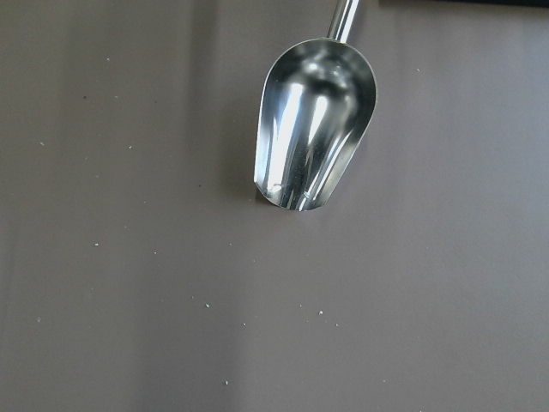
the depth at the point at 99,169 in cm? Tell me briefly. Roughly 37.4 cm.
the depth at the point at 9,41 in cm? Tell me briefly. Roughly 39.1 cm.
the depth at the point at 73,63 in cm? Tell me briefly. Roughly 38.7 cm.
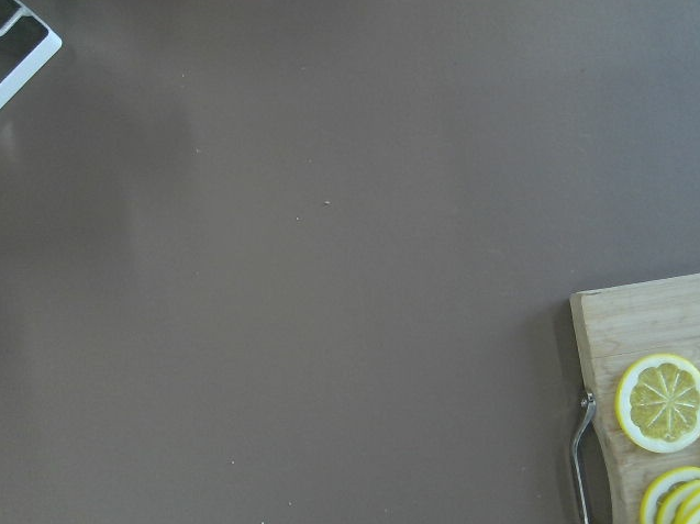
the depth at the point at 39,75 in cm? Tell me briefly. Roughly 33.6 cm.
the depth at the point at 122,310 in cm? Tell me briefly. Roughly 32.3 cm.
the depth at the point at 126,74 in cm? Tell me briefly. Roughly 33.8 cm.
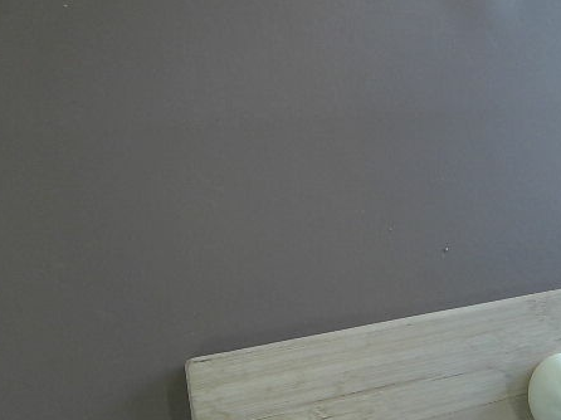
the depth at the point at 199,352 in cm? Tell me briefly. Roughly 35.6 cm.
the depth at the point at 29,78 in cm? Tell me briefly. Roughly 36.7 cm.
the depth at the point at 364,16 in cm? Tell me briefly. Roughly 43.4 cm.
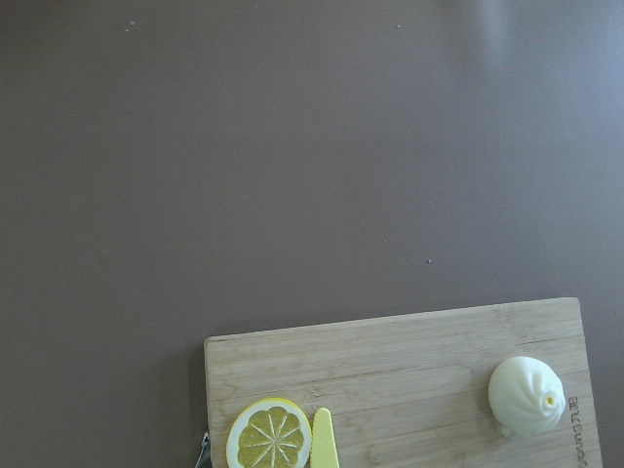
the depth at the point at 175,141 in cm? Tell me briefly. Roughly 33.6 cm.
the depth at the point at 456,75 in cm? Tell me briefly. Roughly 42.4 cm.
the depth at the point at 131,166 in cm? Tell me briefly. Roughly 32.4 cm.
